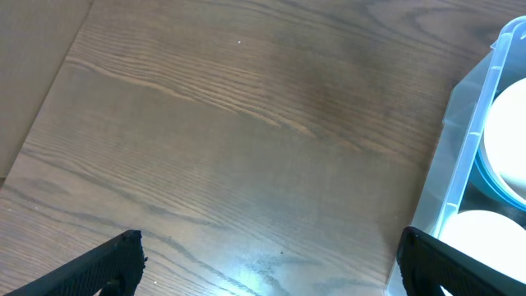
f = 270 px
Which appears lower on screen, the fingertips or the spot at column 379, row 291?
The spot at column 379, row 291.
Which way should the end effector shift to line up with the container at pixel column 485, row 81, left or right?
Right.
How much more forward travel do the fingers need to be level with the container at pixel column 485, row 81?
8.0 inches.
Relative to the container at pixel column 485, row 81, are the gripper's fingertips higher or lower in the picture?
Lower.
